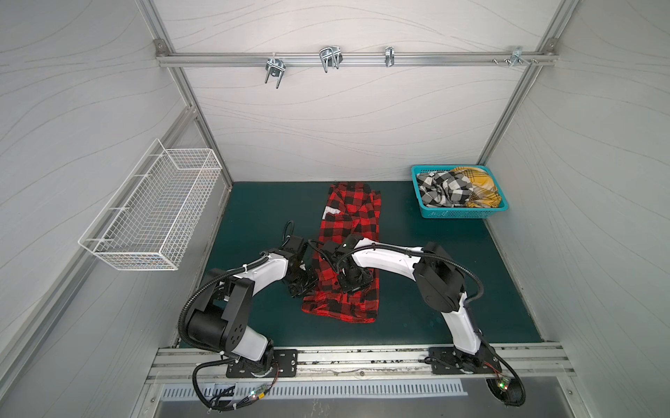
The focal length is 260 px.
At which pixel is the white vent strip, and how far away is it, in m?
(238, 391), 0.711 m
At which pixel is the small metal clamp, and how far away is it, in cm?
(389, 60), 80.1 cm
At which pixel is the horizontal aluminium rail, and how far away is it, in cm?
(273, 61), 79.8 cm
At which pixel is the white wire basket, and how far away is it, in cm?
(150, 222), 69.8 cm
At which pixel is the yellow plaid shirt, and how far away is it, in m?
(484, 193), 1.052 m
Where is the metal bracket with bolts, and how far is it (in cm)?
(517, 54), 78.7 cm
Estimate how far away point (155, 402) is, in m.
0.692
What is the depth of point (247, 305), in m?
0.469
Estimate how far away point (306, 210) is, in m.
1.110
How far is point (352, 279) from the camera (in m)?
0.771
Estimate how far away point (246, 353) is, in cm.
57.7
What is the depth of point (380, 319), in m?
0.832
